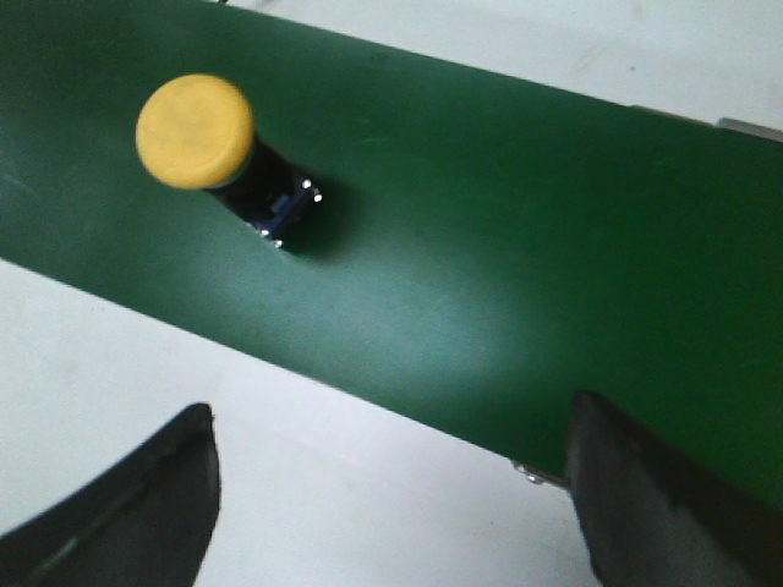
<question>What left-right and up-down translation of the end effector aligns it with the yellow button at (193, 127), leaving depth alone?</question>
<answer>2.2 inches to the left and 2.1 inches up</answer>
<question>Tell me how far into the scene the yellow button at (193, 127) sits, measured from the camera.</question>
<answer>6.5 inches</answer>
